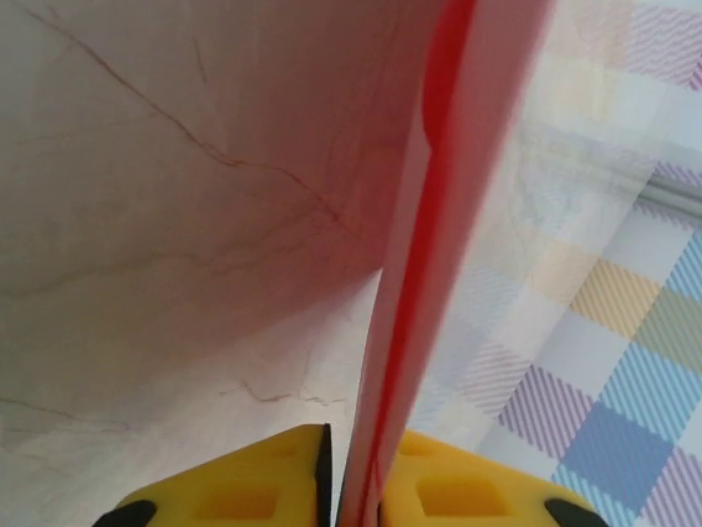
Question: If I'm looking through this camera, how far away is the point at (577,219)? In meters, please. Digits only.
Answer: 0.368

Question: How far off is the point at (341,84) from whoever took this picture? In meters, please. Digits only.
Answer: 0.097

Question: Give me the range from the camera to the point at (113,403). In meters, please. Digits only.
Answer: 0.087

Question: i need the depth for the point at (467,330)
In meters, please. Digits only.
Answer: 0.260

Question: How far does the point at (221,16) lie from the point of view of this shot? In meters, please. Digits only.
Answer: 0.070

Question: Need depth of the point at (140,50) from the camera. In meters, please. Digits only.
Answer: 0.063

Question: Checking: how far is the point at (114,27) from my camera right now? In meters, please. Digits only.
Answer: 0.059

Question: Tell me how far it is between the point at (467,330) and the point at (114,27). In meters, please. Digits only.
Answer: 0.230

